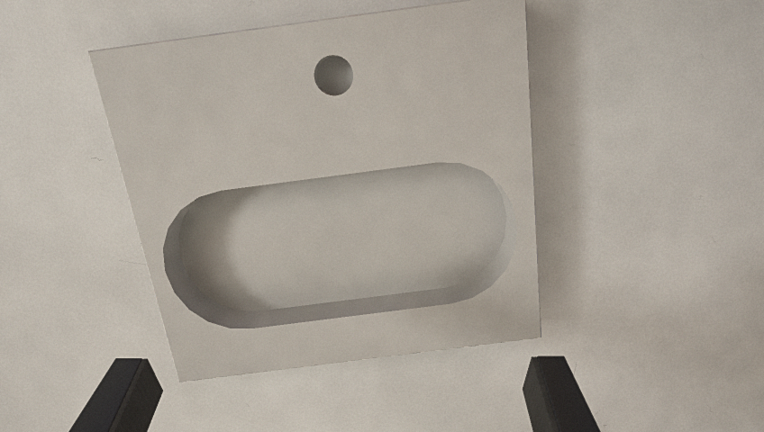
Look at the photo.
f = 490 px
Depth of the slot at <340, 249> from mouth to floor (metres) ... 0.012
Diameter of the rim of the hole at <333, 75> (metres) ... 0.011
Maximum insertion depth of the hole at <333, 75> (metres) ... 0.007
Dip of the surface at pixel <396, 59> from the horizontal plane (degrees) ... 0
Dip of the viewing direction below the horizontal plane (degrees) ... 74
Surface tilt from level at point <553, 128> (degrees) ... 0
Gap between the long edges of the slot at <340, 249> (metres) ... 0.045
